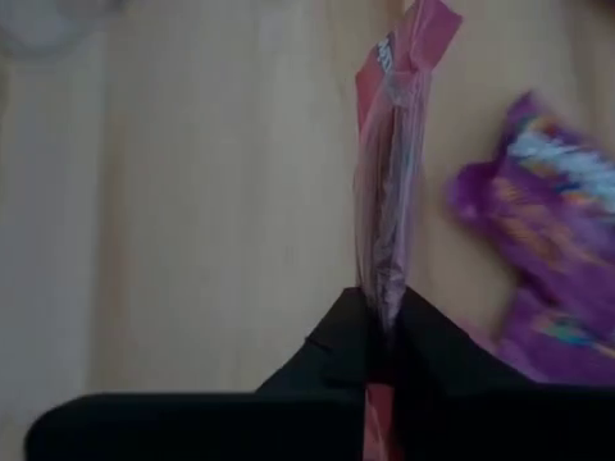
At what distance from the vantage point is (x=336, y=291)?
16.7cm

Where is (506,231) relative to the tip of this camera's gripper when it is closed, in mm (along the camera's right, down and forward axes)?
(62, -19, 50)

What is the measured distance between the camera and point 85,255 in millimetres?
177

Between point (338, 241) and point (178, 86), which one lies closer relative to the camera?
point (338, 241)

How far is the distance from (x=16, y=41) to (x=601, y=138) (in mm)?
270

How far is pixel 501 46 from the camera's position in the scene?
0.185 m

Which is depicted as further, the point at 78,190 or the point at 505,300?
the point at 78,190

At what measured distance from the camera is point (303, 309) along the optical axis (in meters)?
0.166

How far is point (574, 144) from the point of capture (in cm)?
16.2

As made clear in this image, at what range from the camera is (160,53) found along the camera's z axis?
0.642 feet

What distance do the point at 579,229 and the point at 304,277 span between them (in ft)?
0.353

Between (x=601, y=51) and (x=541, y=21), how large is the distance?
0.099ft

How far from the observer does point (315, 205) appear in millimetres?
175

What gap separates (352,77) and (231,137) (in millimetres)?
61

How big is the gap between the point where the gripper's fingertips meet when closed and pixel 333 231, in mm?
66

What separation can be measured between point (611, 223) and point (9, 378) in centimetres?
24.2

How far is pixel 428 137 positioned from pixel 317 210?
0.189 ft

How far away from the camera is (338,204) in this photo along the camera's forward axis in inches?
6.86

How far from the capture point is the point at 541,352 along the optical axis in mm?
149

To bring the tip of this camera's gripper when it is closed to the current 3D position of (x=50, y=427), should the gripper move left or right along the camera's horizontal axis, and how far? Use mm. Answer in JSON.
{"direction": "left", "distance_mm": 39}

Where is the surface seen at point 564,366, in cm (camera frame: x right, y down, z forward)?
(9.3, 5.0, 14.6)

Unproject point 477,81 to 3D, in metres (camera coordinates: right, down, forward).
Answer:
(0.076, -0.066, 0.182)

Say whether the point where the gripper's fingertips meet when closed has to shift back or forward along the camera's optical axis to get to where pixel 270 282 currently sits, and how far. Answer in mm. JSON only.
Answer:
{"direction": "forward", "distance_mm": 61}

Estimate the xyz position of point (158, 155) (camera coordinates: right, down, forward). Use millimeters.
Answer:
(-65, -33, 185)
